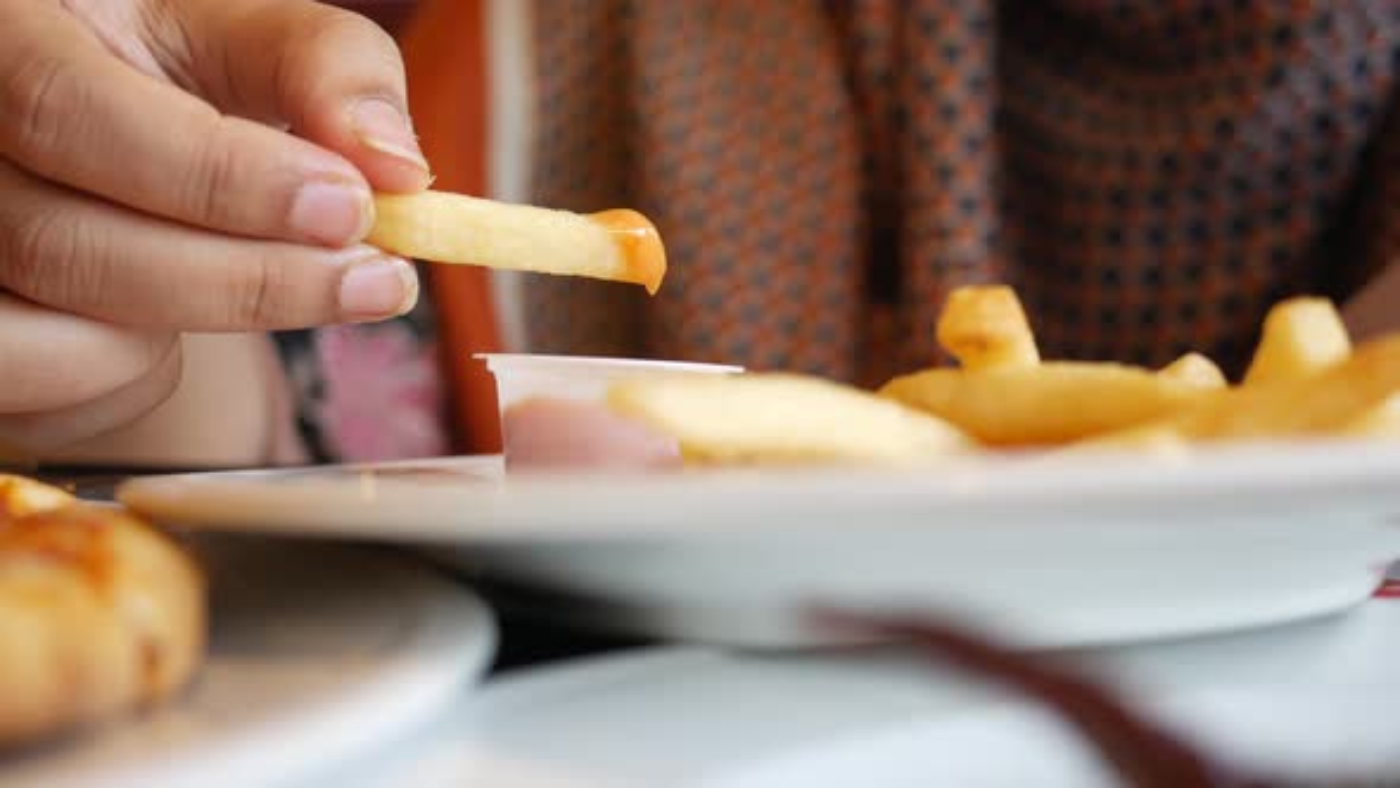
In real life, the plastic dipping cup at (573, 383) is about 46 millimeters long.
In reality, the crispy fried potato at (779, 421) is 11 millimeters wide.
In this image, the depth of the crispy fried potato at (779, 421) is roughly 271 millimeters.
